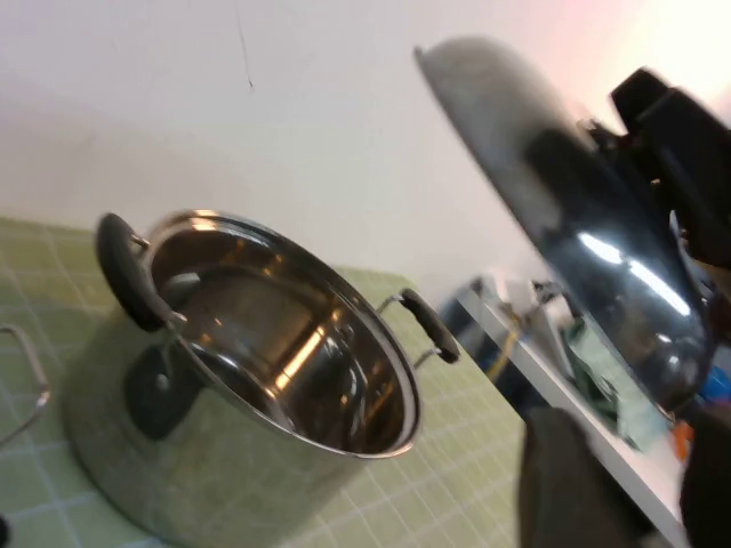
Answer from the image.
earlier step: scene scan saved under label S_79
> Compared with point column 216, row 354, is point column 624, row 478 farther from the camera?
yes
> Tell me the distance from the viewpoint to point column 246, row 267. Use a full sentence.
The camera is separated from point column 246, row 267 by 57.6 cm.
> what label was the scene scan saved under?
S_79
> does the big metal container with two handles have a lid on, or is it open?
open, no lid on
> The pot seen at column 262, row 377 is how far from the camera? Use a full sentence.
The z-distance from the camera to the pot seen at column 262, row 377 is 60.5 cm.
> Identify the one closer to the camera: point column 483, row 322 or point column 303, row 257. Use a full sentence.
In this photo, of point column 483, row 322 and point column 303, row 257, the one closer to the camera is point column 303, row 257.
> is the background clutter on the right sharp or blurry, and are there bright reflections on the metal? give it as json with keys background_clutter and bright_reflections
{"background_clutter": "blurry", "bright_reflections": true}
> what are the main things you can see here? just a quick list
steel pot with dark handles, shiny dark-and-silver object, green tiled surface, white wall, blurry clutter
